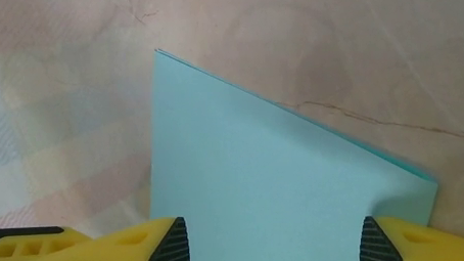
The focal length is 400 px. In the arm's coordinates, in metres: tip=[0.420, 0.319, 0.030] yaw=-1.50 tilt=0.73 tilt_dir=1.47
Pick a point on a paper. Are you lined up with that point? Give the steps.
Paper: at (274, 193)
Spot straight below the gripper: (313, 206)
Offset right in the picture: about -0.013 m
Offset up in the picture: about -0.002 m
Picture right, in the arm's axes = (cos(yaw), sin(yaw)) = (cos(-1.50), sin(-1.50)) = (0.071, -0.997)
Picture up, in the arm's axes = (-sin(yaw), cos(yaw)) = (0.997, 0.071)
Move = offset right * picture right + offset up * picture up = -0.013 * (0.071, -0.997) + (-0.002) * (0.997, 0.071) = (-0.003, 0.013) m
Goal = tip + move = (0.420, 0.319) + (-0.003, 0.013) = (0.417, 0.332) m
Length of the move = sqrt((-0.003)^2 + 0.013^2) = 0.013 m
Lined up (within 0.02 m)? 0.013 < 0.02, so yes
